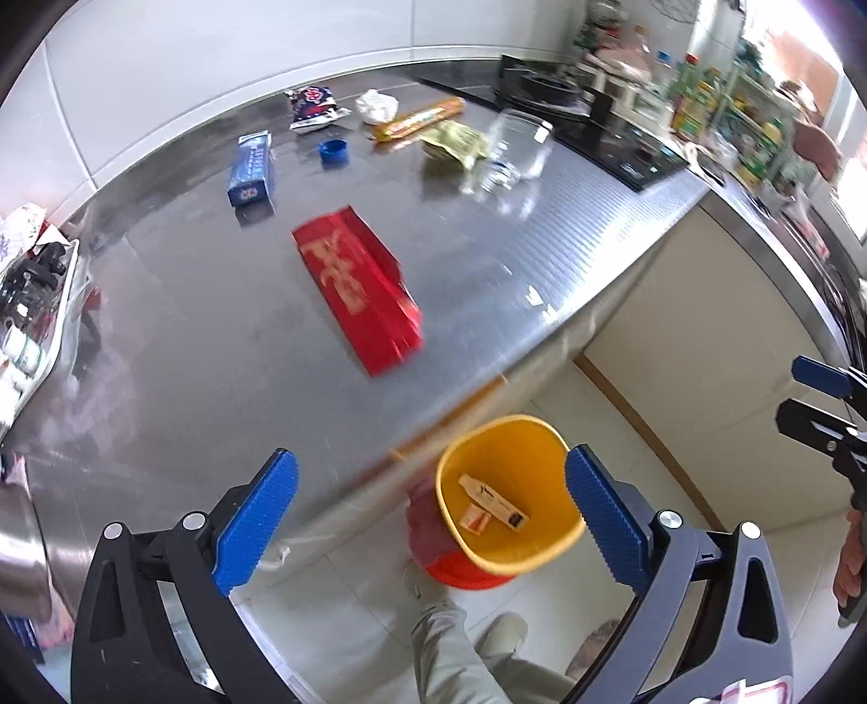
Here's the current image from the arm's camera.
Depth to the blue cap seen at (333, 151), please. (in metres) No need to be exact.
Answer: approximately 0.32 metres
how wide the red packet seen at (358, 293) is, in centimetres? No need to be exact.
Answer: approximately 5 centimetres
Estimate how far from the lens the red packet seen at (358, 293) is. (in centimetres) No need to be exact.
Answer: approximately 21 centimetres
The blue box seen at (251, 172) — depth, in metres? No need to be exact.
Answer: approximately 0.26 metres
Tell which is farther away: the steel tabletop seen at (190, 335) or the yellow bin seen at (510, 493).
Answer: the yellow bin
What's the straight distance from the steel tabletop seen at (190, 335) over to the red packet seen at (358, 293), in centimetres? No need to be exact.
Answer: approximately 13 centimetres
